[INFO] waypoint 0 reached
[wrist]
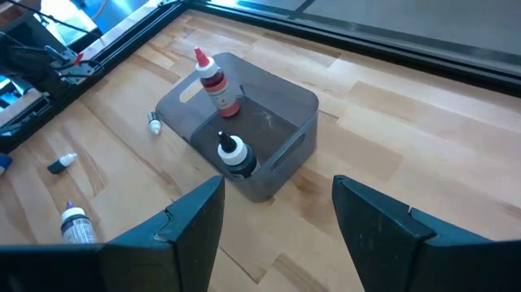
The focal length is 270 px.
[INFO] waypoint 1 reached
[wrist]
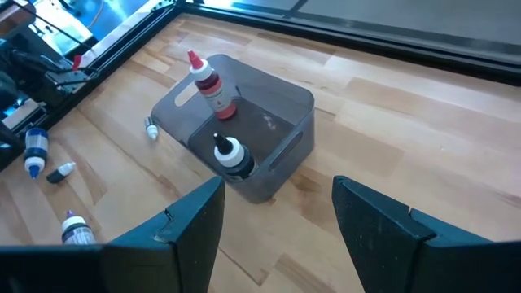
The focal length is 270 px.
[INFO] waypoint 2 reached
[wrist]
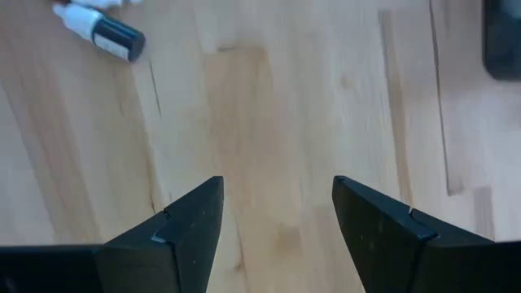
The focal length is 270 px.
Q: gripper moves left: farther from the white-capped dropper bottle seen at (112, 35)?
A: No.
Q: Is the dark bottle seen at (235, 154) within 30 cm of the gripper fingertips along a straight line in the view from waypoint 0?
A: Yes.
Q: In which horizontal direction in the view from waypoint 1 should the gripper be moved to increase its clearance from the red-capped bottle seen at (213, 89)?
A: Right.
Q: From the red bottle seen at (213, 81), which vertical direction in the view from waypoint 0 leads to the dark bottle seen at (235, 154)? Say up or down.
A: Down.
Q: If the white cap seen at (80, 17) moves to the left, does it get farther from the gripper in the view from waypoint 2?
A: Yes.
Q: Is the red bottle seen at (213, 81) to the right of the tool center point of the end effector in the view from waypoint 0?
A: No.
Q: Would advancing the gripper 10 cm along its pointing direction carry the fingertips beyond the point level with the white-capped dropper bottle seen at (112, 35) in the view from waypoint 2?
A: Yes.
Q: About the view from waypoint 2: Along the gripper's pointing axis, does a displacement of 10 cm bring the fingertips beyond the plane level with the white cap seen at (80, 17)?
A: Yes.
